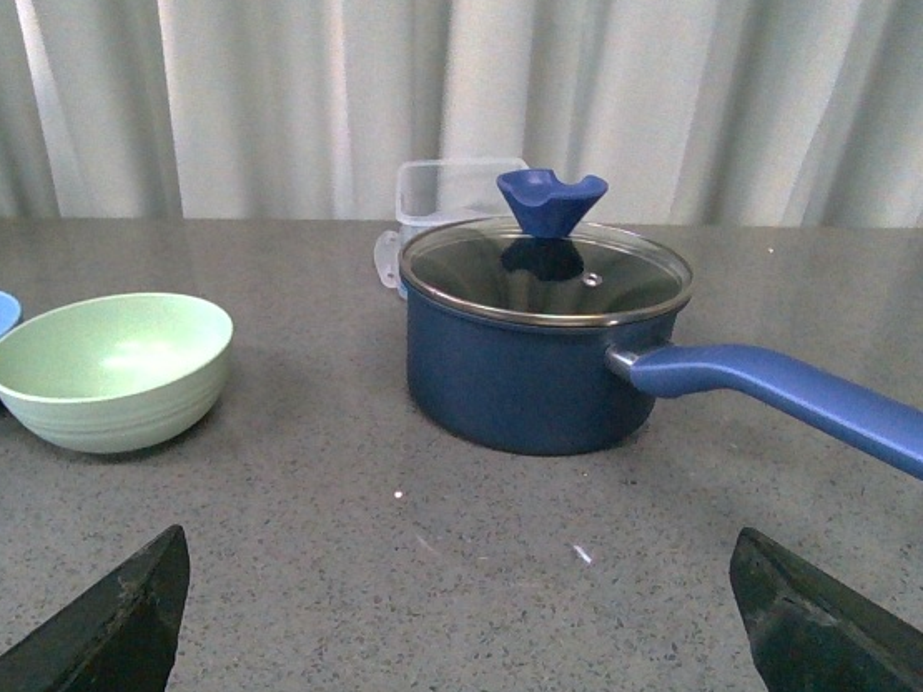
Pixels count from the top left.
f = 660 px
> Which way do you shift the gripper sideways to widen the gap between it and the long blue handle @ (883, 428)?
Left.
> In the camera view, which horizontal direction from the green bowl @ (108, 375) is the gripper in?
Right.
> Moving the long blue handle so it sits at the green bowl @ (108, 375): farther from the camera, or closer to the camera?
Farther.
